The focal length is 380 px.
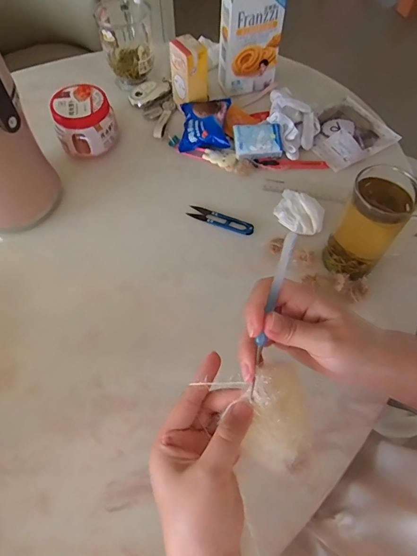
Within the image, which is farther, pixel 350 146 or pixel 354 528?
pixel 350 146

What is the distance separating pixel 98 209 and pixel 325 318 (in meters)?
0.390

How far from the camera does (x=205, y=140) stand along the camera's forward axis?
596mm

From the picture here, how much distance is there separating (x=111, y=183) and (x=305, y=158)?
1.023 ft

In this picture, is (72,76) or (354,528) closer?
(354,528)

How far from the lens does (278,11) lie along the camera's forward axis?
58.1 cm

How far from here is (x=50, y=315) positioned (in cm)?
48.0

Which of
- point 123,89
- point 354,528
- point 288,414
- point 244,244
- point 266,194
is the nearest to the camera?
point 288,414

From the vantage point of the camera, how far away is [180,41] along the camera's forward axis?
57.3 cm

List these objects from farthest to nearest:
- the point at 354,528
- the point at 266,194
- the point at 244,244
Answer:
the point at 266,194 > the point at 244,244 > the point at 354,528

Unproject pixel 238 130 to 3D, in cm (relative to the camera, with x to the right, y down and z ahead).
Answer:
(4.7, -23.3, 59.5)

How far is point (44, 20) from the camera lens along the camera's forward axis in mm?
1165

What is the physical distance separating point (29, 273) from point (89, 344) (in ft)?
0.452

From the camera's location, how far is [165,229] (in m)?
0.540

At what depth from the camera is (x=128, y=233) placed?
0.534m

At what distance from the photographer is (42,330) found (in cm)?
47.0

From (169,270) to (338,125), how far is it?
0.380 meters

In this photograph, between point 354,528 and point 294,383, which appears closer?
point 294,383

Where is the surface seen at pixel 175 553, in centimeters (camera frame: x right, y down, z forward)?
(-2.2, 17.8, 24.3)

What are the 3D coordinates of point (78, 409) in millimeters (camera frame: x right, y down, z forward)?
(-148, 149, 426)

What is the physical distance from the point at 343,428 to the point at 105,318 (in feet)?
1.000

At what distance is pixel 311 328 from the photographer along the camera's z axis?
284 mm

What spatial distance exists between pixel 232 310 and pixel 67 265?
9.09 inches
